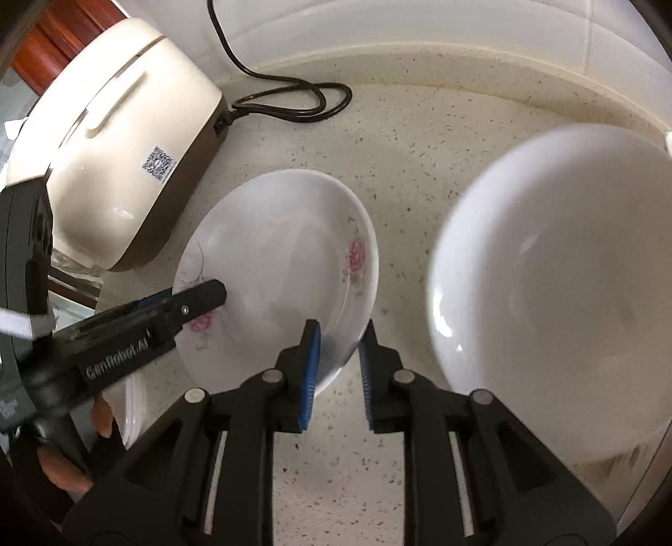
What depth does the camera see the spot at pixel [335, 77] at? Report lengths in mm.
~266 millimeters
Please identify which of the spot at pixel [285, 129] and the spot at pixel [283, 475] is nearest the camera.
The spot at pixel [283, 475]
How far does the spot at pixel [288, 449] lie from the point of view of this shot? Report lengths in mm.
~161 millimeters
What is the distance between the spot at pixel [288, 449] and the spot at pixel [319, 199], measured point to point? Report lengths in mm.
~185 millimeters
Which has more distance from the camera: the spot at pixel [410, 154] or the spot at pixel [218, 214]?
The spot at pixel [410, 154]
Find the distance between the spot at pixel [335, 77] and the spot at pixel [283, 475]. Report lengths in mm.
~434 millimeters
Let me check the distance from the spot at pixel [218, 214] to the spot at pixel [410, 154]. Report lengths in mm.
~175 millimeters
Quick one: depth of the spot at pixel [319, 199]? Report lengths in mm.
~162 millimeters
